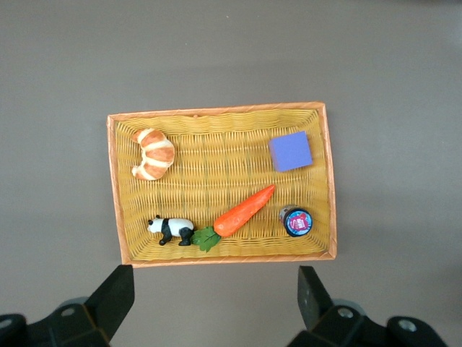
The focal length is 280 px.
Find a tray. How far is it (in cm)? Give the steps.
Location: (224, 254)
Edges: (113, 193), (333, 179)
Size in pixels = sqrt((333 - 113)^2 + (193 - 179)^2) = 220 px
Real size ≈ 39.9 cm
Distance = focal length * real size / size in pixels = 280 * 39.9 / 220 = 50.8 cm
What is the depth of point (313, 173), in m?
0.534
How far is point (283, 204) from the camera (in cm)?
55.9
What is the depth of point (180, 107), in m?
0.565
